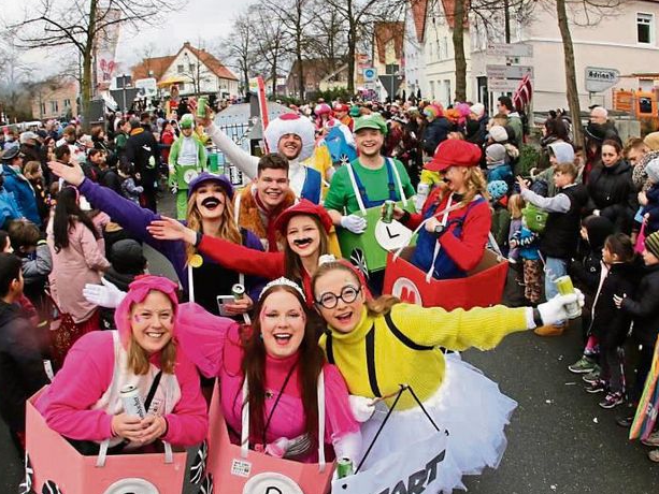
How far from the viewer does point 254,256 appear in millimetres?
4539

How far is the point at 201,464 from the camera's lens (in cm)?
409

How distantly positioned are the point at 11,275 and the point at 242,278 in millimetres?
1254

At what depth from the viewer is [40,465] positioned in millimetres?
3617

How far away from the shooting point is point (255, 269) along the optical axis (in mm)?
4556

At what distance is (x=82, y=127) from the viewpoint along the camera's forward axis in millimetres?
24969

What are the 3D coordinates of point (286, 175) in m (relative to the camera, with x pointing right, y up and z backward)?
(-0.27, 0.45, -5.03)

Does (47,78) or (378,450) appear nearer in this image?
(378,450)

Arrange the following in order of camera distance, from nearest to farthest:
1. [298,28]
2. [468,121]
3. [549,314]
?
[549,314]
[468,121]
[298,28]

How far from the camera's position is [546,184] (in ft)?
24.4

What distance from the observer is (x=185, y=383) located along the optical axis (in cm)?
368

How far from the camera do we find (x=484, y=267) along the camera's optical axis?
503 centimetres

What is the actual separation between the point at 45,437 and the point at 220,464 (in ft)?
2.55

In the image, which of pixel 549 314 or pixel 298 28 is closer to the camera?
pixel 549 314

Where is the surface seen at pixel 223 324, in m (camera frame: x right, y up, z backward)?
(-0.52, -0.39, -3.93)

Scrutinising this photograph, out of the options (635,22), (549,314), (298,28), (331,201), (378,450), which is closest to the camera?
(549,314)

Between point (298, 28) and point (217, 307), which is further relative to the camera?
point (298, 28)

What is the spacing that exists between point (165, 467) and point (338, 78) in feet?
189

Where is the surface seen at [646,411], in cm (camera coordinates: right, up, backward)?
(203, -106, -497)

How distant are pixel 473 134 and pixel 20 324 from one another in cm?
977

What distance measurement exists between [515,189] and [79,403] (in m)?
7.05

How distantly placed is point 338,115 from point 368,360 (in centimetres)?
1464

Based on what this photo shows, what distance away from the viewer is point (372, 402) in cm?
365
